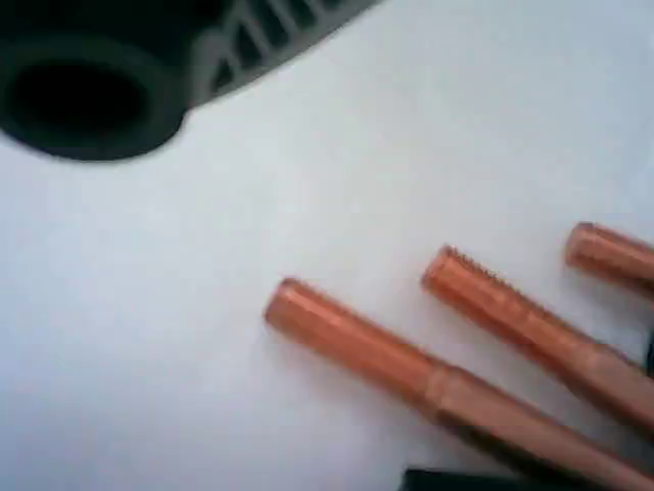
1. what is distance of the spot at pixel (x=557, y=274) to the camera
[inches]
Around 7.3 inches.
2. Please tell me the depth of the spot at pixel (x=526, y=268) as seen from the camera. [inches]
Estimated at 7.3 inches.
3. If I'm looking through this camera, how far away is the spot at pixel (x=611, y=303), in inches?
It's 7.4 inches away.
